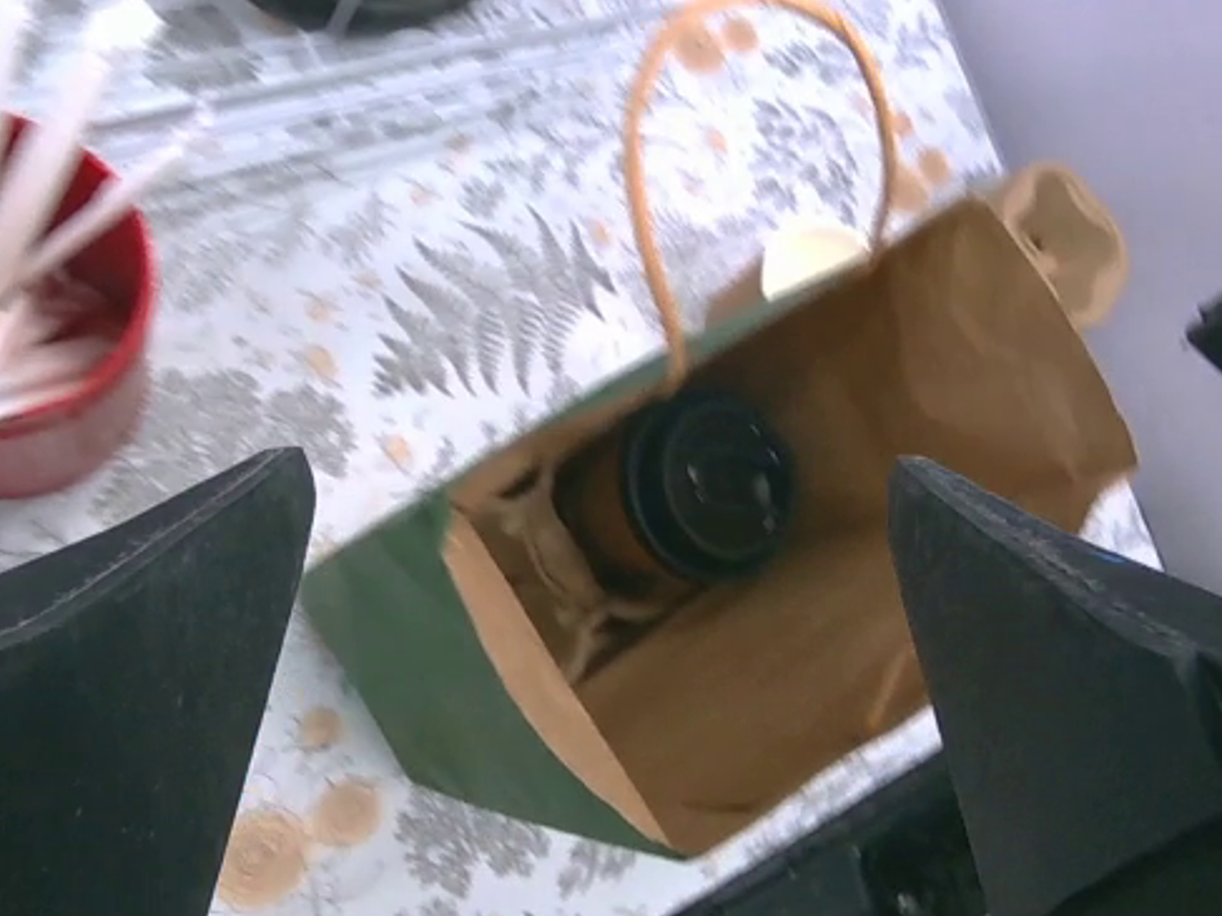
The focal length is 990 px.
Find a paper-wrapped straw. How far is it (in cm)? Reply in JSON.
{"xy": [41, 169], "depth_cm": 32.0}
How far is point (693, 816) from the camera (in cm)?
24.3
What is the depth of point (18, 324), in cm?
33.7
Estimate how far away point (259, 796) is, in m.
0.432
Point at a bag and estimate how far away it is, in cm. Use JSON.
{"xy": [651, 721], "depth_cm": 35.1}
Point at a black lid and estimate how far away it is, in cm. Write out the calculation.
Pixel: (706, 470)
Edges: (707, 392), (707, 580)
Apparent size = 580 - 392 = 188 px
Real size ≈ 8.2 cm
Depth = focal length × real size / apparent size = 990 × 8.2 / 188 = 43.2 cm
